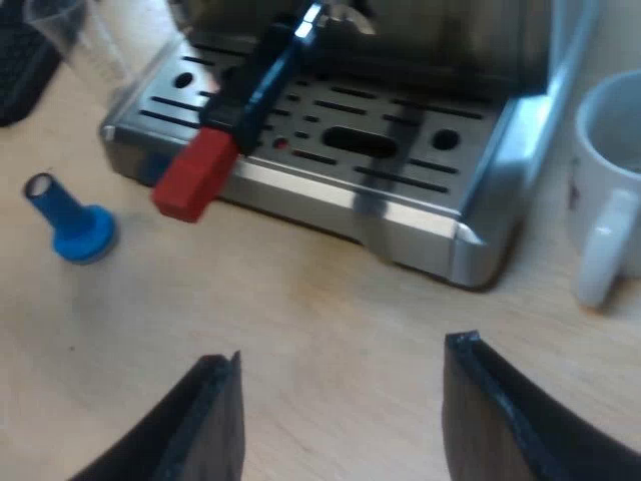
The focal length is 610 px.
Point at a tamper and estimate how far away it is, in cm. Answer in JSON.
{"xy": [70, 220], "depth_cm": 46.6}
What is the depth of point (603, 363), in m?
0.363
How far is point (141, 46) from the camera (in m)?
0.630
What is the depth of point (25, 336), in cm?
46.3
